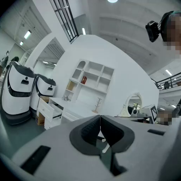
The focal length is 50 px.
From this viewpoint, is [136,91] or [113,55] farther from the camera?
[113,55]

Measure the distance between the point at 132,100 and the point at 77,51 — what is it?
2.527m

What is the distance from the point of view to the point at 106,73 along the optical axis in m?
1.376

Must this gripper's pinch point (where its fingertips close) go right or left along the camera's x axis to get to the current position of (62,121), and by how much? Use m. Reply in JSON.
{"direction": "left", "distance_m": 0.523}

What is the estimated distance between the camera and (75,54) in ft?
5.753

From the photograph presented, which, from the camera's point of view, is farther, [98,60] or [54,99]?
[98,60]

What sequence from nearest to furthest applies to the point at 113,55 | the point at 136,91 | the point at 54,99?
the point at 54,99, the point at 136,91, the point at 113,55

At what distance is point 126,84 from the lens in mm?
1247

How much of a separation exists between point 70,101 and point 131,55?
303.0 cm

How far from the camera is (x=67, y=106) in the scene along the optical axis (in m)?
0.924

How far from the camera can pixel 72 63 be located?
1.697 m

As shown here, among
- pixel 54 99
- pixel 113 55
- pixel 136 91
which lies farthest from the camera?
pixel 113 55

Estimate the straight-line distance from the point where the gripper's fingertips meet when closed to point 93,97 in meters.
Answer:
1.276

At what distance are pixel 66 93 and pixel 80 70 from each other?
672 mm

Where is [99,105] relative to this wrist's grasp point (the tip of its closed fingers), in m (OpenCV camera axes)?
(0.176, 0.303, 1.075)

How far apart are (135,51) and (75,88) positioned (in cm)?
314.2

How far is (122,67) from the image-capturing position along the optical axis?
1339 mm

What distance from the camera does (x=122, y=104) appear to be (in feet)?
3.927

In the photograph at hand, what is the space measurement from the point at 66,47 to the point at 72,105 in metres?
2.354

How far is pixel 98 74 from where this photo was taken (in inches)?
56.64

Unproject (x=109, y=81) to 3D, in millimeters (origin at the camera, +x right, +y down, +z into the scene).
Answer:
(448, -214, 1183)

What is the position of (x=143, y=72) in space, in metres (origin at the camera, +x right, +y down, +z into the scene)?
(1.712, -0.602, 1.191)

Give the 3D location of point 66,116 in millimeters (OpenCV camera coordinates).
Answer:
(-397, 413, 808)

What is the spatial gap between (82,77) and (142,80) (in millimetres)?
1768

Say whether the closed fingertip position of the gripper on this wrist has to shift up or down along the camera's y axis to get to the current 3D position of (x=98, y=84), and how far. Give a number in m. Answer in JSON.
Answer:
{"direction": "up", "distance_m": 0.198}

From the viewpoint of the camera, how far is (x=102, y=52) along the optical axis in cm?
155.6

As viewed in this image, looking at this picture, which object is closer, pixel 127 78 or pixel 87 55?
pixel 127 78
